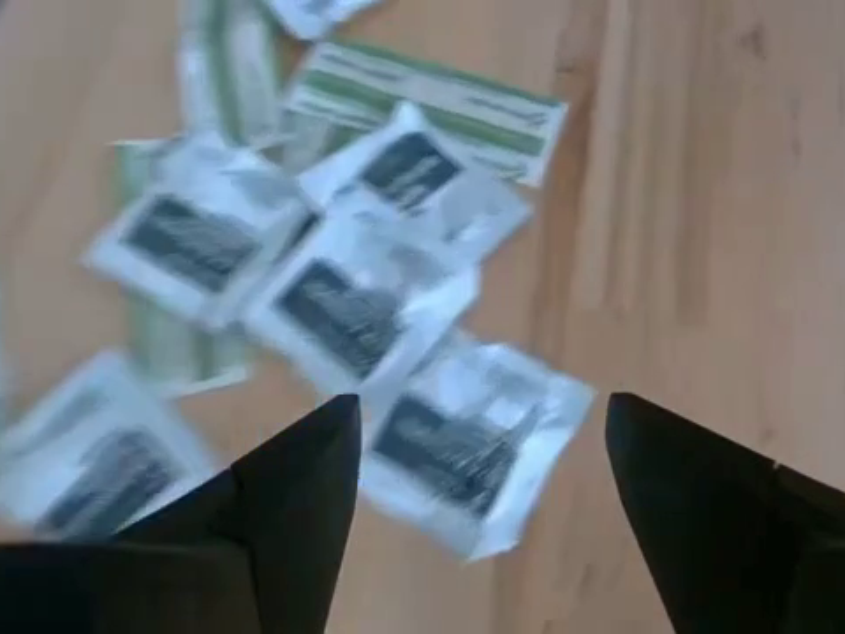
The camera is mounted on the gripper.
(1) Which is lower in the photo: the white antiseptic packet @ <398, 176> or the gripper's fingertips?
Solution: In the photo, the gripper's fingertips appear lower than the white antiseptic packet @ <398, 176>.
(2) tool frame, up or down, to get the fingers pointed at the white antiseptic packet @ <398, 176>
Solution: It's up.
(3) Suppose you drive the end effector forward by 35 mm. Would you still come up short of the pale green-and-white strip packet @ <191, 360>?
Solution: Yes.
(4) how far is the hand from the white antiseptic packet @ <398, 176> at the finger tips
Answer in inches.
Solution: 3.8 in, roughly.
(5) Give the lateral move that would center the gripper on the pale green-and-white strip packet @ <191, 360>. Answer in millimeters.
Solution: Maybe 83 mm left.
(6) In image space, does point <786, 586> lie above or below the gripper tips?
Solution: Point <786, 586> appears below the gripper tips in the picture.
